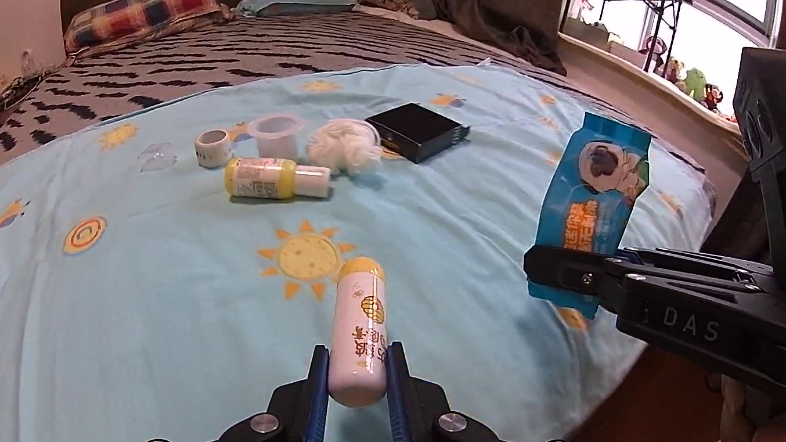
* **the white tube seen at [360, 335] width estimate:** 1.7 centimeters.
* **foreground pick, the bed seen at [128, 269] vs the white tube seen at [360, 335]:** The white tube.
